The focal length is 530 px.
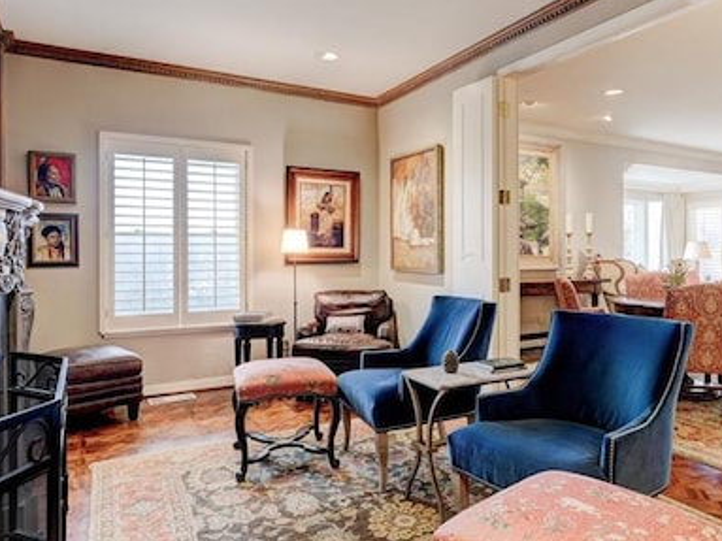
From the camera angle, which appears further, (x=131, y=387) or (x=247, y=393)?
(x=131, y=387)

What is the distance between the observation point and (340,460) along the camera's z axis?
10.3ft

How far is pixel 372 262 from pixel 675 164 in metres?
5.10

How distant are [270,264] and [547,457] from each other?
3709 mm

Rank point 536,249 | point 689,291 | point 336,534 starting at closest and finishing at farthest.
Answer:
point 336,534
point 689,291
point 536,249

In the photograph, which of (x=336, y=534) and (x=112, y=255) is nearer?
(x=336, y=534)

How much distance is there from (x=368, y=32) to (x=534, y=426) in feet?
9.75

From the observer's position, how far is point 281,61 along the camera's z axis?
4.51 m

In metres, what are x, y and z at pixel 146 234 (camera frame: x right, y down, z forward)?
(-1.78, -0.30, 4.71)

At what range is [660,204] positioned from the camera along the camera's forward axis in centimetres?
997

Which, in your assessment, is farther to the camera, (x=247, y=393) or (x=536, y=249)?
(x=536, y=249)

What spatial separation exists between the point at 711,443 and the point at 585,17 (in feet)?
9.15

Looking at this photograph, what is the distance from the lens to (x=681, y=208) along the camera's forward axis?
993 centimetres

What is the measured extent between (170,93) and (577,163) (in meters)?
4.86

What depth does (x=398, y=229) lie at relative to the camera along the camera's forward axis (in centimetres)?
516

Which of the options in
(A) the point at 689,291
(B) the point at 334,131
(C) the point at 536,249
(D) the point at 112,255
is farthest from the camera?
(C) the point at 536,249

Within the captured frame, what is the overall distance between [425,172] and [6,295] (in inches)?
127

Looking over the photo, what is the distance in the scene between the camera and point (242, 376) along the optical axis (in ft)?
10.0

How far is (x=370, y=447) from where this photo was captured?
3366 mm

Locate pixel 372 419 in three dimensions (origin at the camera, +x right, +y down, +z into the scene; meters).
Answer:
(0.07, 0.75, 2.71)

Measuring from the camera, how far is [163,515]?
2.60 m

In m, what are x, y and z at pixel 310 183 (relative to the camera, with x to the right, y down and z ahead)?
(-0.47, -0.85, 5.28)

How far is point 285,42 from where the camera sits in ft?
13.4
